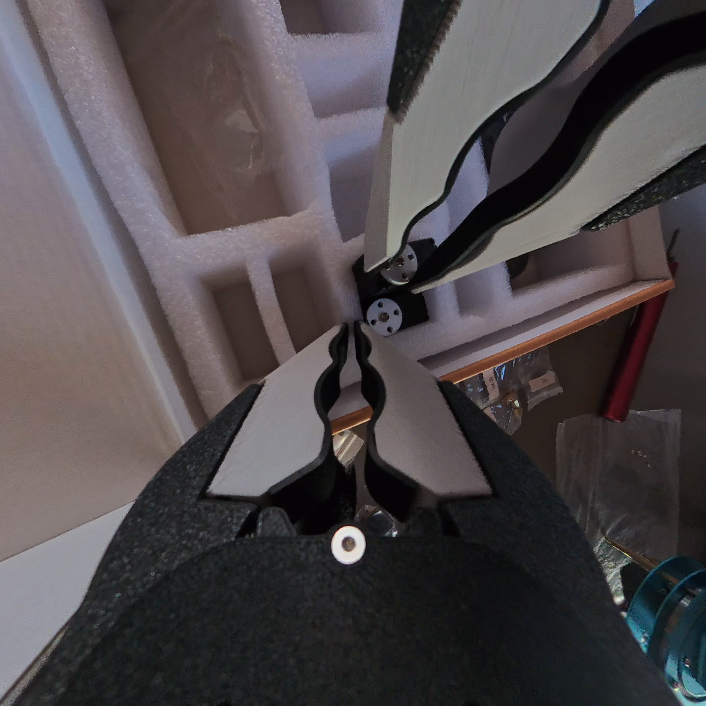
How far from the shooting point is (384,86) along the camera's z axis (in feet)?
0.484

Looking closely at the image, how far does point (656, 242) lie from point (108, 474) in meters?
0.313

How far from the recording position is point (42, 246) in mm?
103

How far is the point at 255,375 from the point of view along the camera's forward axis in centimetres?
18.0

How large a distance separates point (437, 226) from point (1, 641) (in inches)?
11.09

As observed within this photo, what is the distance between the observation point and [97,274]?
0.108m

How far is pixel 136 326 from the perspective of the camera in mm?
114

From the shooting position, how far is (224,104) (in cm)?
17.1

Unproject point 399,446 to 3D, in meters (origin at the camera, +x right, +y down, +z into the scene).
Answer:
(0.012, 0.023, 0.074)

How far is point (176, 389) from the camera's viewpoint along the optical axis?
0.124 meters

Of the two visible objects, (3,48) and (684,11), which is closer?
(684,11)

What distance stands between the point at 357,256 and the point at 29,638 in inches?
9.32

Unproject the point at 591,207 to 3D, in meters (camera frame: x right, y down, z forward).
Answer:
(0.069, -0.042, 0.086)

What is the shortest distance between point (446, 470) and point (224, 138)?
210 millimetres

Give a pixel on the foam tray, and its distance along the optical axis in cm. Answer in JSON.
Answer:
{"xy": [229, 244], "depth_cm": 13.3}

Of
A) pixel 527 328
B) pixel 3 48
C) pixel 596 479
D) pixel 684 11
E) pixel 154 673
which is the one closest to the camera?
pixel 154 673

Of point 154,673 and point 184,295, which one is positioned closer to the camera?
point 154,673

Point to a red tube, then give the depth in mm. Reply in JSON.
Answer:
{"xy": [634, 359], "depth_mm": 285}

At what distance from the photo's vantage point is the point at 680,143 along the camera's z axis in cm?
7.0
